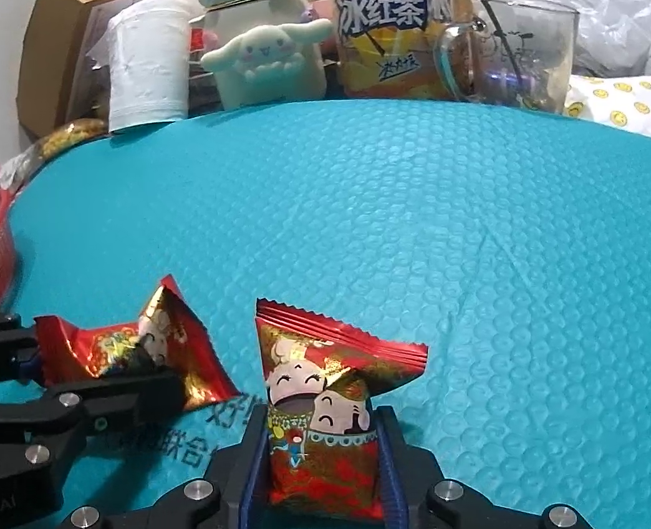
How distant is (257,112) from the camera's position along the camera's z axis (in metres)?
0.277

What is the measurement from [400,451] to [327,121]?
21.8 centimetres

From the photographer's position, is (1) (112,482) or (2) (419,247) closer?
(1) (112,482)

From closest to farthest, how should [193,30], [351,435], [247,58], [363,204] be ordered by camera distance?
[351,435]
[363,204]
[247,58]
[193,30]

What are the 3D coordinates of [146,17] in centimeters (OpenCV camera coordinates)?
(-15.9, -23.2, 27.2)

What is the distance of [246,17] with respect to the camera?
24.5 cm

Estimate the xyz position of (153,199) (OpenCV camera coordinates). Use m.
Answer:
(-0.115, -0.047, 0.239)

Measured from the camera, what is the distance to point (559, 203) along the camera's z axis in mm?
171

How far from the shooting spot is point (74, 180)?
30.6 cm

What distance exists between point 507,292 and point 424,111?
14.8 centimetres

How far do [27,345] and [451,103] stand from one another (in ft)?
0.911

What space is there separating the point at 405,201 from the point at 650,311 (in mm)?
131

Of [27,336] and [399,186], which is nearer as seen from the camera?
[27,336]

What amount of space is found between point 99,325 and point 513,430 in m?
0.196

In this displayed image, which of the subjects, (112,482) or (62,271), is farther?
(62,271)

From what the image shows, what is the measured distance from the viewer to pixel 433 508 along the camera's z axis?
6.6cm

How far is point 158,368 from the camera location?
0.418 feet

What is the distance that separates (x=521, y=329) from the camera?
133mm

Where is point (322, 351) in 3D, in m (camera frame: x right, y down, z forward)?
(-0.001, 0.023, 0.100)

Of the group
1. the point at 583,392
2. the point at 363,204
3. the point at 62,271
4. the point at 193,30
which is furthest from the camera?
the point at 193,30

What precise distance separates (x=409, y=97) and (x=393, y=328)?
197 mm

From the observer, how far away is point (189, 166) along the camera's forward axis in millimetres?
253

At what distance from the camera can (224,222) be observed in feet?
0.675
